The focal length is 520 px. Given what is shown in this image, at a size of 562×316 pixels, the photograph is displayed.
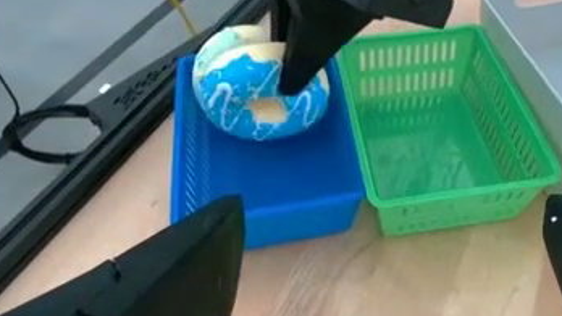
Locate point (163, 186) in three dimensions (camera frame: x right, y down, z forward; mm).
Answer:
(-82, 19, 390)

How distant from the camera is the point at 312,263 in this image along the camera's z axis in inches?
13.12

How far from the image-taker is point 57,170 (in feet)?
5.092

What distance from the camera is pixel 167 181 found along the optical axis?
0.391 metres

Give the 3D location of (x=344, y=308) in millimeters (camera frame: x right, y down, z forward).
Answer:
(38, 88, 311)

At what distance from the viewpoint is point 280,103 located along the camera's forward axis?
0.343m

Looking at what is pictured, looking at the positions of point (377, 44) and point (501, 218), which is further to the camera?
point (377, 44)

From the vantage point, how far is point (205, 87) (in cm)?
34.4

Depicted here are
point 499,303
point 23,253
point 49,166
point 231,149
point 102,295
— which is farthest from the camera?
point 49,166

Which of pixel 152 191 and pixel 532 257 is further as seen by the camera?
pixel 152 191

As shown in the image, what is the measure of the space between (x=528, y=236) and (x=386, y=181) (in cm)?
10.0

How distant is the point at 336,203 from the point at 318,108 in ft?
0.256

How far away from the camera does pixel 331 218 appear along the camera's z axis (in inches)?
12.67

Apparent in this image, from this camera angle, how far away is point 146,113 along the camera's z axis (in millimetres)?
417

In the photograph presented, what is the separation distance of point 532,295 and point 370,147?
0.149m

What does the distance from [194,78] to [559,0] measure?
0.291 m

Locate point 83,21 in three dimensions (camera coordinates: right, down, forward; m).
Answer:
(-0.747, -0.524, 2.061)

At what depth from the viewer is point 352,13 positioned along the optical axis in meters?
0.296

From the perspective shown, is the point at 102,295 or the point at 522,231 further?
the point at 522,231

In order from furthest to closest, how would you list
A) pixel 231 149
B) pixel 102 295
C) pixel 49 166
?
1. pixel 49 166
2. pixel 231 149
3. pixel 102 295

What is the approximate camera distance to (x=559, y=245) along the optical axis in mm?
96

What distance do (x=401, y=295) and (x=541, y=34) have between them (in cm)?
25.7

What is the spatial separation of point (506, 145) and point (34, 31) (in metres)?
2.081
